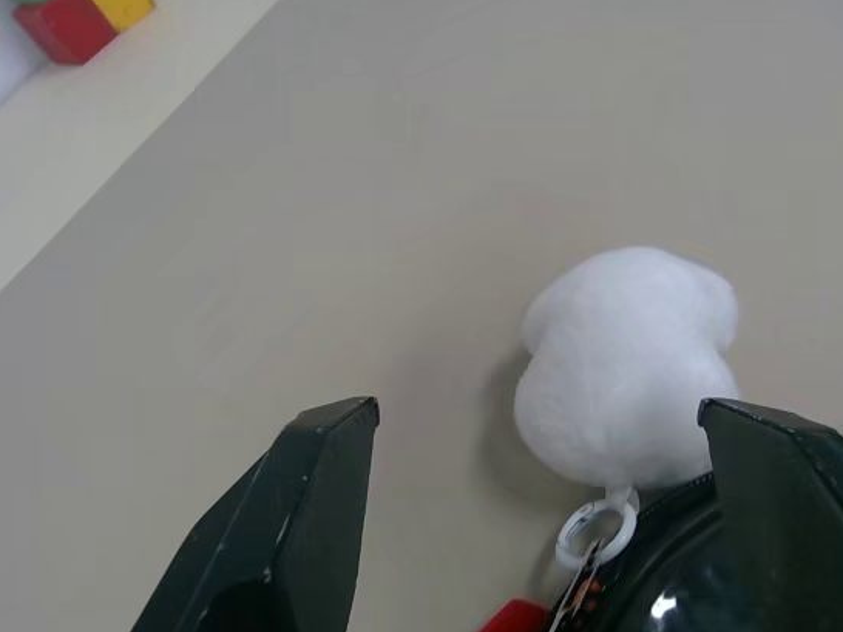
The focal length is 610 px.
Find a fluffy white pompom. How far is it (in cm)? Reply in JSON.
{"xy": [629, 365], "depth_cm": 14.0}
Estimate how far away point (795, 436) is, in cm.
7.7
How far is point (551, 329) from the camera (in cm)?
15.5
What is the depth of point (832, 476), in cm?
7.0
